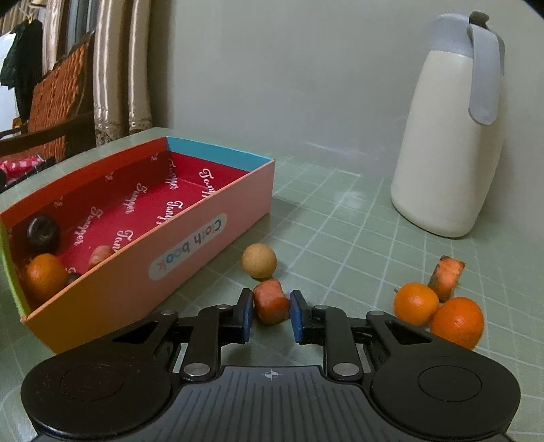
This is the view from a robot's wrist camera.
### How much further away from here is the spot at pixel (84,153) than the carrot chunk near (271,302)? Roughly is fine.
30 centimetres

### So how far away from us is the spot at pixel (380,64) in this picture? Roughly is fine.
31 centimetres

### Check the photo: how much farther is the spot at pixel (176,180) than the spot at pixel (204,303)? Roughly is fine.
14 centimetres

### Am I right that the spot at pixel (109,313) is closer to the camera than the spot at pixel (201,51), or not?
yes

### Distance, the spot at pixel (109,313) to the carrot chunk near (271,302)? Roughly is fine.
9 centimetres

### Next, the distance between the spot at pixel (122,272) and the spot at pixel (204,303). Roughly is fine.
6 centimetres

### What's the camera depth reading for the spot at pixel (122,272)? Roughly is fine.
12 centimetres

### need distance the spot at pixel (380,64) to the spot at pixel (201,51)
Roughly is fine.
41 centimetres

